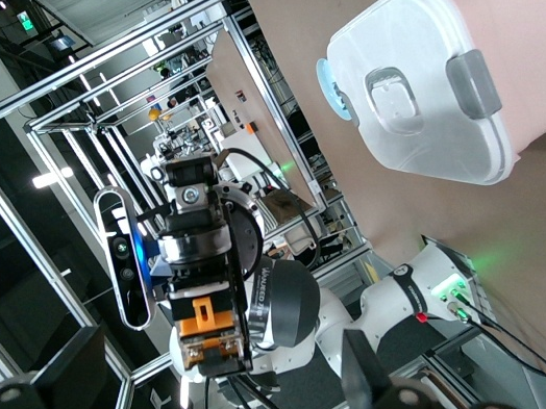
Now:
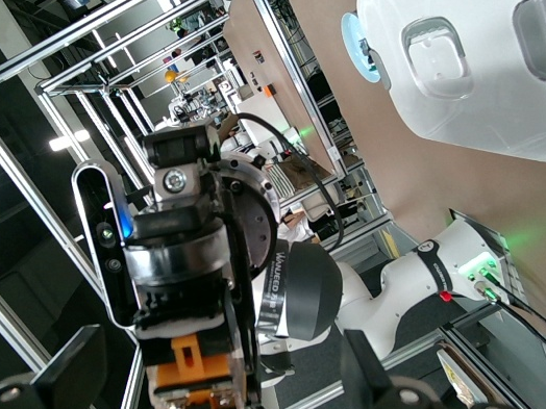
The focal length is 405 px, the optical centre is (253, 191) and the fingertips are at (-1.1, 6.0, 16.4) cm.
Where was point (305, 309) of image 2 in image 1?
[288, 317]
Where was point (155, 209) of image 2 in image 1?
[177, 213]
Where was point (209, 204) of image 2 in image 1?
[214, 212]
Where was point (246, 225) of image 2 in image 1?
[238, 236]
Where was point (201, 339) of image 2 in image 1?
[213, 299]
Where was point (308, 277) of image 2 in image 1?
[290, 287]
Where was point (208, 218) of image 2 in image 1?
[216, 218]
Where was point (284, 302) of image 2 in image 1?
[270, 311]
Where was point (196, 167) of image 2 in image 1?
[204, 186]
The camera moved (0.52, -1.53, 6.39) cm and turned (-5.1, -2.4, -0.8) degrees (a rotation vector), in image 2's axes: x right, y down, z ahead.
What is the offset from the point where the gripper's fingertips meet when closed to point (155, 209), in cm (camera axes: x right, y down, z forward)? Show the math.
Match in image 1: (177, 213)
Lens distortion: small
Corrected for the turn = (177, 213) rotated by (5.1, 2.4, 0.8) degrees = (194, 176)
Shift in x = 194 - 155 = 39 px
Pixels from centre = 194 - 253 = -59 px
Depth = (focal length × move right - pixels from centre × move ahead) / shift = (405 × 0.52 - (-59) × 6.39) / 39 = (210.6 - (-377.01)) / 39 = 587.61 / 39 = 15.1 cm
Right of the camera = (x - centre x) × depth / focal length = (155 - 253) × 15.1 / 405 = -3.7 cm
Down from the camera = (y - centre y) × depth / focal length = (209 - 191) × 15.1 / 405 = 0.7 cm
From the fingertips = (right, down, depth) - fingertips = (-3.7, 0.7, 15.1) - (-1.1, 6.0, 16.4) = (-2.6, -5.3, -1.3) cm
Between the fingers? no
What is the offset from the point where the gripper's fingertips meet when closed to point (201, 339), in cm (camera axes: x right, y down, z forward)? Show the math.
Match in image 1: (213, 299)
Lens distortion: small
Corrected for the turn = (213, 299) rotated by (5.1, 2.4, 0.8) degrees = (229, 260)
Shift in y = 260 - 339 = -79 px
Pixels from centre = 260 - 191 = 69 px
Depth = (focal length × move down - pixels from centre × move ahead) / shift = (405 × (-1.53) - 69 × 6.39) / (-79) = (-619.65 - 440.91) / (-79) = -1060.56 / (-79) = 13.4 cm
Right of the camera = (x - centre x) × depth / focal length = (201 - 253) × 13.4 / 405 = -1.7 cm
Down from the camera = (y - centre y) × depth / focal length = (339 - 191) × 13.4 / 405 = 4.9 cm
From the fingertips = (right, down, depth) - fingertips = (-1.7, 4.9, 13.4) - (-1.1, 6.0, 16.4) = (-0.6, -1.1, -3.0) cm
Between the fingers? maybe
